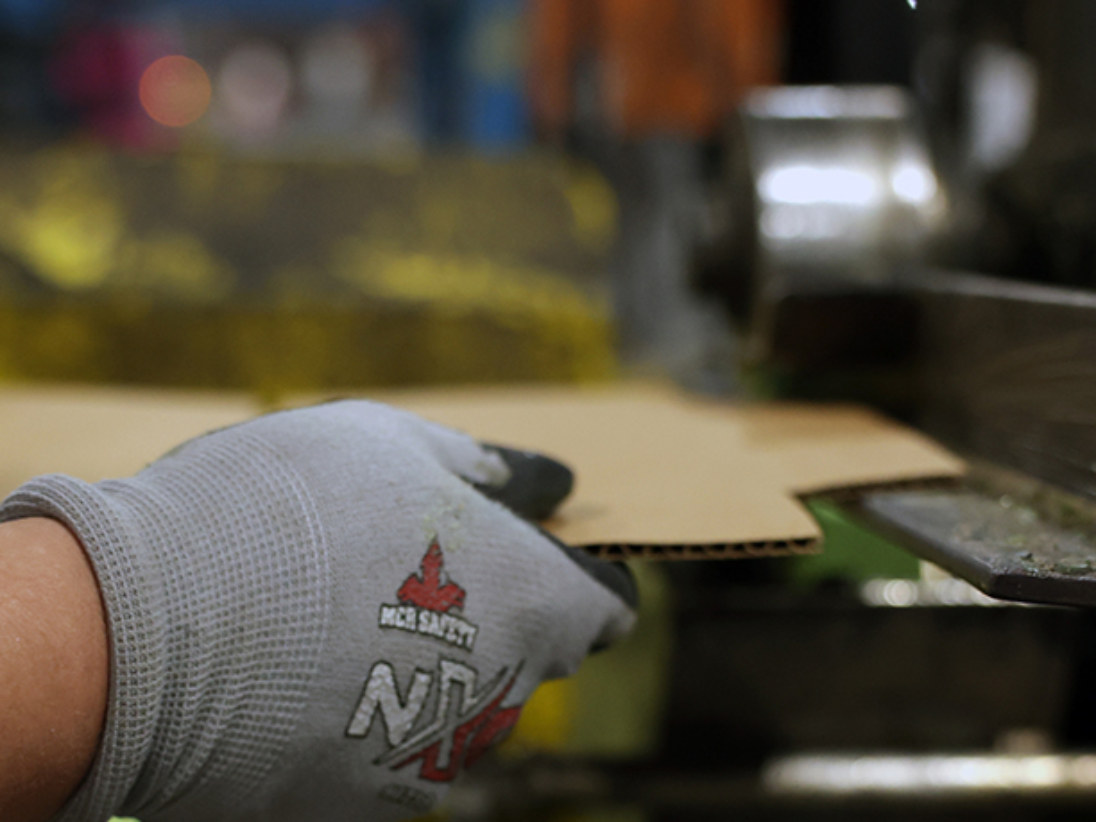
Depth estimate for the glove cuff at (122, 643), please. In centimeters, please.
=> 40.5
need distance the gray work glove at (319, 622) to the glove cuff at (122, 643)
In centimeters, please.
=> 5.4
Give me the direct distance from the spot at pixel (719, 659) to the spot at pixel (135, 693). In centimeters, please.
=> 34.9
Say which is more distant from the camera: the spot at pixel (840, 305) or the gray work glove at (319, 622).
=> spot at pixel (840, 305)
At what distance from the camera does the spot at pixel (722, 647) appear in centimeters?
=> 68.7
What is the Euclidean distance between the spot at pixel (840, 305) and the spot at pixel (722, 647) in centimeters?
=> 15.0
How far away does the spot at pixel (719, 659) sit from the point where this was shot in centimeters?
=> 68.7
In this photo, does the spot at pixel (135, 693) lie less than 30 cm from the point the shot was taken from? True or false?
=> false
